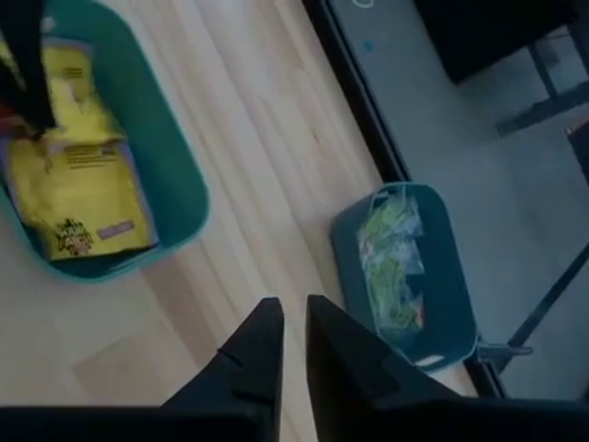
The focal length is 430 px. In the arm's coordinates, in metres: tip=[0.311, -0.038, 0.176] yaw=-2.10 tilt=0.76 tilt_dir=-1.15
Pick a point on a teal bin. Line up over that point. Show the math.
Teal bin: at (85, 21)
Going straight down, the gripper lands at: (113, 330)
Error right in the image: about -0.040 m
Error up in the image: about 0.178 m
Image right, in the arm's axes = (cos(yaw), sin(yaw)) = (cos(-2.10), sin(-2.10)) = (-0.505, -0.863)
Image up, in the arm's axes = (-sin(yaw), cos(yaw)) = (0.863, -0.505)
Move = error right * image right + error up * image up = -0.040 * (-0.505, -0.863) + 0.178 * (0.863, -0.505) = (0.174, -0.055) m
New position = tip + move = (0.311, -0.038) + (0.174, -0.055) = (0.485, -0.093) m
Length of the move = sqrt(0.174^2 + (-0.055)^2) = 0.182 m
Lined up already (within 0.02 m)? 0.182 >= 0.02, so no
